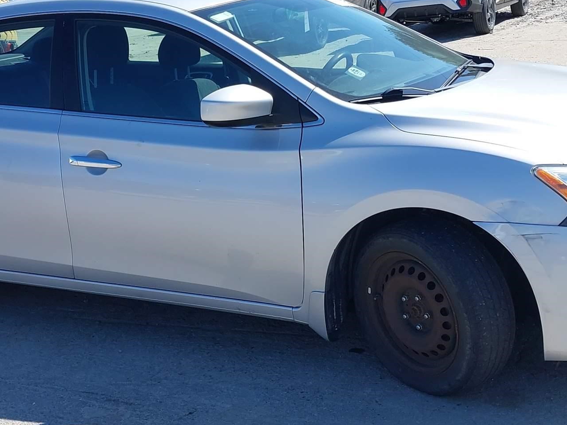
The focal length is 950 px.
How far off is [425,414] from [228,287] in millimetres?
1035

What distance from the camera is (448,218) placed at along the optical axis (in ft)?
12.6

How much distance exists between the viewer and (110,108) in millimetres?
4569

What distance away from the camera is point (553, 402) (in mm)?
3870

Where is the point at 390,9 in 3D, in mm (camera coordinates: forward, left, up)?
(16204, -1793, 3430)

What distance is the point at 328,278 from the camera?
4.04 metres

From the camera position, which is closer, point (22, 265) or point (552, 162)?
point (552, 162)

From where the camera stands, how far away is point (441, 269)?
3.73 metres

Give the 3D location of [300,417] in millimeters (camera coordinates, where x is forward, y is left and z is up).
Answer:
(3938, -68, -846)

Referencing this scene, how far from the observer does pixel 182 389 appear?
4294 millimetres

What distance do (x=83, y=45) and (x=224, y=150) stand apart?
1.08 meters

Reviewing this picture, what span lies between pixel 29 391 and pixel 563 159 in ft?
8.50

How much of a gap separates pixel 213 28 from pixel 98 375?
172 centimetres

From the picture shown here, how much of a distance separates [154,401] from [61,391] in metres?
0.49

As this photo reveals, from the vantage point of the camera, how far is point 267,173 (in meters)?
4.06

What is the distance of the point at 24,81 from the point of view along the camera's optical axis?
190 inches

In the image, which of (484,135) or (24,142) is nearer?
(484,135)

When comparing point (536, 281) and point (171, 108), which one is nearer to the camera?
point (536, 281)

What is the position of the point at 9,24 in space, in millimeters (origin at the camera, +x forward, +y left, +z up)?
(4960, 1441, 993)

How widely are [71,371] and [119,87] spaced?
55.0 inches

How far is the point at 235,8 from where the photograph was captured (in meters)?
4.65
